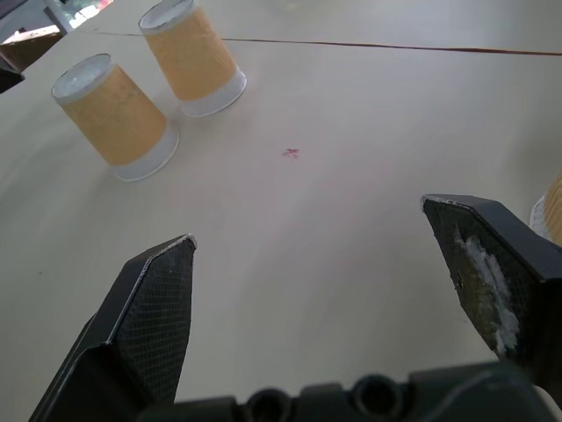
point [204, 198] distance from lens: 255 mm
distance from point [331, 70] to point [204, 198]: 165 mm
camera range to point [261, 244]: 216 mm
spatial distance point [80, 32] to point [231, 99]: 434 mm
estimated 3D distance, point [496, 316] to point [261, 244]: 157 mm
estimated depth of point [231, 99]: 321 mm
